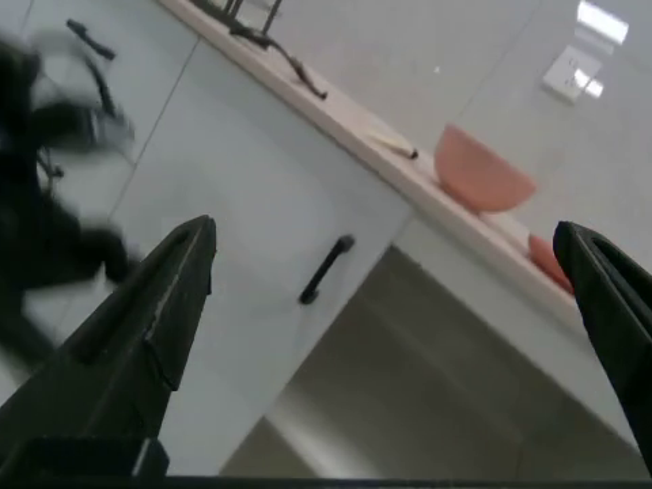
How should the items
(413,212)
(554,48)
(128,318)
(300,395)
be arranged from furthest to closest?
(554,48), (300,395), (413,212), (128,318)

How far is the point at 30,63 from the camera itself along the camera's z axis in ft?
0.878

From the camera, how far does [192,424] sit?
663 millimetres

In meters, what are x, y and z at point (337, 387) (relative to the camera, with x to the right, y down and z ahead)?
(0.020, 0.245, 0.763)

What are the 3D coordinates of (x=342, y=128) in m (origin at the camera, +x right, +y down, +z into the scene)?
(0.019, -0.131, 0.505)

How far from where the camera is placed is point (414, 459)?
716mm

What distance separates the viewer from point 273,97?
0.561 metres

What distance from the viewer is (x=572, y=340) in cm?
41.3

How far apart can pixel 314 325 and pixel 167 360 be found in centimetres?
47.0

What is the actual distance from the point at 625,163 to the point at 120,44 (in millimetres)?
937

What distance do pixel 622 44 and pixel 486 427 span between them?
0.826 meters

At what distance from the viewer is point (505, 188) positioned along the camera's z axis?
515 mm

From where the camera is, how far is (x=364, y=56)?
1108 millimetres

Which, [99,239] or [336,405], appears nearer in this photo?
[99,239]

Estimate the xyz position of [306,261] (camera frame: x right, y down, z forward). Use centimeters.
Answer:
(-2.4, 2.1, 55.5)

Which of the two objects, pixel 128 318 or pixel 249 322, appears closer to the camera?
pixel 128 318

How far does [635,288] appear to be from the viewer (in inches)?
3.65

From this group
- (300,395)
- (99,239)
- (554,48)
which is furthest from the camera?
(554,48)

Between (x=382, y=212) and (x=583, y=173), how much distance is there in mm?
623

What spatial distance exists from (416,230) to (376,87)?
718 mm

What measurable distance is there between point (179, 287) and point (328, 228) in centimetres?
44.1

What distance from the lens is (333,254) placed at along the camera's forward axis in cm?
51.3

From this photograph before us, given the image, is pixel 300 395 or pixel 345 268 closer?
pixel 345 268
